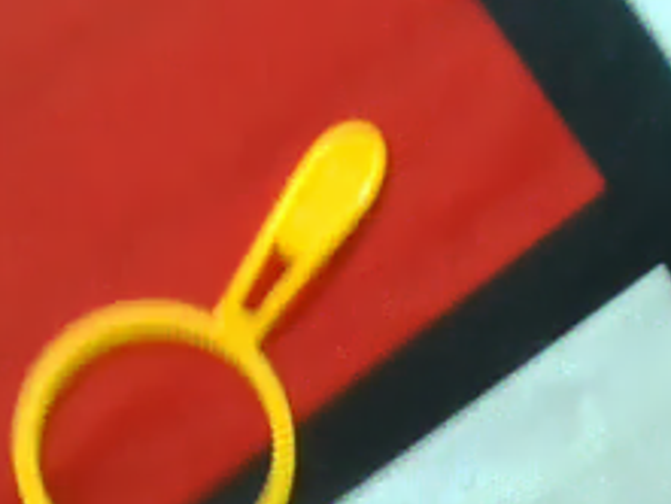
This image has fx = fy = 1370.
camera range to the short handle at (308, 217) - 0.301 meters.
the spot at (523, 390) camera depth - 0.297 meters.
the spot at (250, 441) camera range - 0.301 meters.
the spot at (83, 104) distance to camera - 0.306 meters.
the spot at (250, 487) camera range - 0.301 meters.
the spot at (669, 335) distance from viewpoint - 0.295 meters.
